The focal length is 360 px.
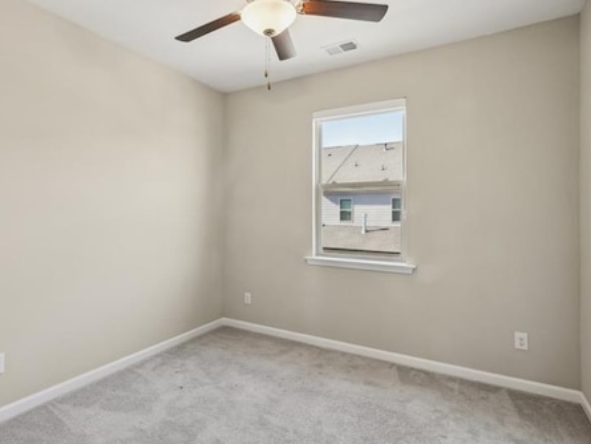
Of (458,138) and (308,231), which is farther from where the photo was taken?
(308,231)

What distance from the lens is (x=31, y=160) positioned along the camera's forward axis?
2.27m

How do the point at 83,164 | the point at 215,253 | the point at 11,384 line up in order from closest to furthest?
the point at 11,384 → the point at 83,164 → the point at 215,253

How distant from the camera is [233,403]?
247 cm

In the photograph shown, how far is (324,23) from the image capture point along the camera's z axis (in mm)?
2641

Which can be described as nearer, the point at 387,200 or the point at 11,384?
the point at 11,384

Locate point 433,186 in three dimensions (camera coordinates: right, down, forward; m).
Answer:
(1.13, -0.29, 3.14)

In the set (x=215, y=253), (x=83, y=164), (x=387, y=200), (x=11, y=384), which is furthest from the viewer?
(x=215, y=253)

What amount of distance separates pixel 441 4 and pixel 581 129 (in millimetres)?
1271

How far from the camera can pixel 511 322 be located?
2882 mm

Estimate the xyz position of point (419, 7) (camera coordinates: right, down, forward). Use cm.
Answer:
(81, -143, 250)

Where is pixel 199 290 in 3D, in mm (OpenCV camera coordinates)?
(-1052, 740, 3841)

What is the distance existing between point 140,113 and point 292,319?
2.48 meters

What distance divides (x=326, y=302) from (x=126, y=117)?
8.16 ft

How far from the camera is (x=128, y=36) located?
2734 mm

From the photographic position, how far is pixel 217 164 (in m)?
4.04

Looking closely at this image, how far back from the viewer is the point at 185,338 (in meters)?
3.60

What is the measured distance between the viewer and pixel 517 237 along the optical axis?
285 cm

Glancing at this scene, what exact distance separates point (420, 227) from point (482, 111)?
1020 mm

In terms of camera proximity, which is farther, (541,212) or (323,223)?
(323,223)

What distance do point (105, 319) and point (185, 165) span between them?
1.63m

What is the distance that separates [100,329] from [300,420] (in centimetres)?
170

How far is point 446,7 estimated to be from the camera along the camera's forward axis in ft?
8.25
